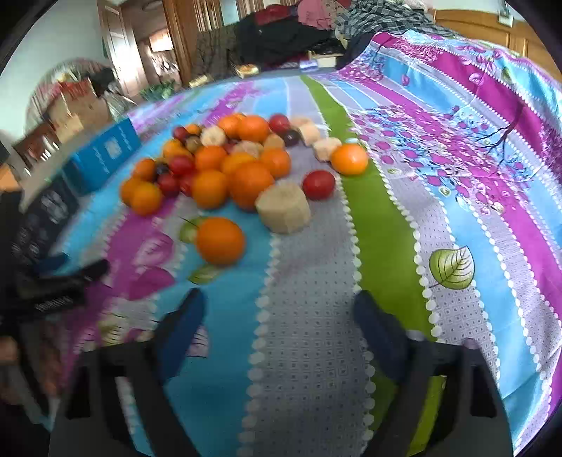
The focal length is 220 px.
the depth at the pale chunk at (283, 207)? ~148 mm.
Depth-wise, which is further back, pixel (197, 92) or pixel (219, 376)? Pixel (197, 92).
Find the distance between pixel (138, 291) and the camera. ~140 mm.
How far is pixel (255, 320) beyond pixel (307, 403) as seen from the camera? ~36 mm.
